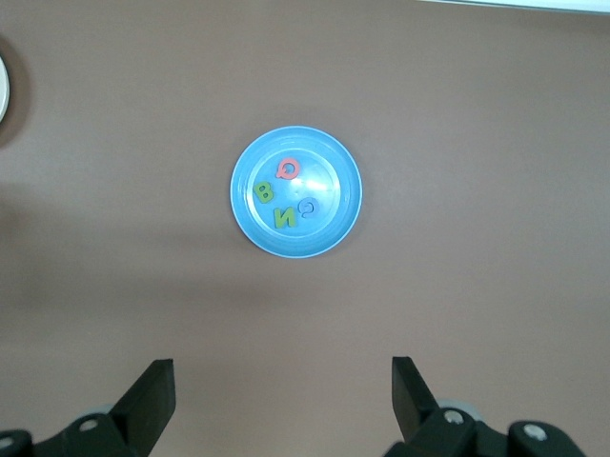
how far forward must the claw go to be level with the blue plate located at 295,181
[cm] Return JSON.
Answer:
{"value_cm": 42.0}
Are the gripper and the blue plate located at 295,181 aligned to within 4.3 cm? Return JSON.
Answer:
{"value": false}
